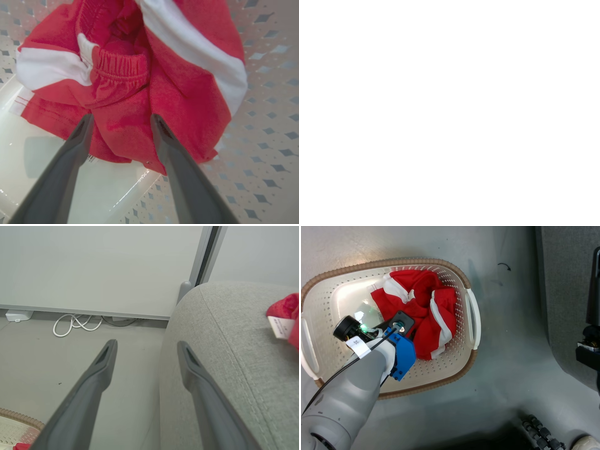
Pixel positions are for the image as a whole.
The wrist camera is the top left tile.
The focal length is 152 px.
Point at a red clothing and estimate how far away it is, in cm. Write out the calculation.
Location: (128, 93)
Edge pixels: (24, 87), (247, 87)
Size in the image = 247 - 24 = 223 px
Real size ≈ 17.1 cm
Distance from the camera = focal length · real size / size in the image = 152 · 17.1 / 223 = 11.7 cm
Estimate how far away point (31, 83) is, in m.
0.13
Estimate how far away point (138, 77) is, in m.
0.12
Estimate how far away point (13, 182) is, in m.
0.16
